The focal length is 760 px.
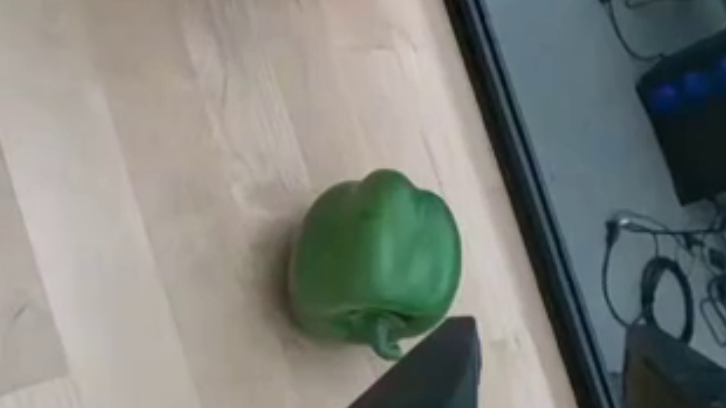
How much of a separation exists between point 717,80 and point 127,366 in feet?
7.652

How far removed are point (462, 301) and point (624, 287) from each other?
5.680 feet

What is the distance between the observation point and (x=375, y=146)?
1.492ft

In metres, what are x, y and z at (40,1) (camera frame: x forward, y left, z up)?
(0.357, 0.137, 0.088)

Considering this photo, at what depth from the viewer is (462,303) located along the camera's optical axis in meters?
0.459

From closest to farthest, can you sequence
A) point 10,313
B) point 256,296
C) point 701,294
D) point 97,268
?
point 10,313
point 97,268
point 256,296
point 701,294

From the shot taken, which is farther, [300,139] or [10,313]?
[300,139]

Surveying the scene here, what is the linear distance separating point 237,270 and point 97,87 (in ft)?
0.336

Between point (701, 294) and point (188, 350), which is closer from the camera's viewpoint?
point (188, 350)

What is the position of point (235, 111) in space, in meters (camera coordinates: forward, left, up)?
(0.402, 0.062, 0.047)

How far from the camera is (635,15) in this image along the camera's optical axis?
257.1 centimetres

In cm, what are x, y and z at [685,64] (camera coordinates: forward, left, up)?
(233.2, -104.4, 45.5)

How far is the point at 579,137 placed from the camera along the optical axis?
212.7 cm

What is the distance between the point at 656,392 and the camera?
85 mm

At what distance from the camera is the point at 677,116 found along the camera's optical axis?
7.789ft

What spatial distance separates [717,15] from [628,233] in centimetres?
114.2

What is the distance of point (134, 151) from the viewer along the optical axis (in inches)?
14.27

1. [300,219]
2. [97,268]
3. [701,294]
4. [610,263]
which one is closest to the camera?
[97,268]

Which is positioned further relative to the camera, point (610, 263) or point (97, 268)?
point (610, 263)

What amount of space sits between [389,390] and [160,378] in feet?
0.908

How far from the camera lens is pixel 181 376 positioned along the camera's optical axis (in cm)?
34.3

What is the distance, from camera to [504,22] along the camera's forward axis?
6.785 feet

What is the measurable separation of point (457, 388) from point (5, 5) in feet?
1.070
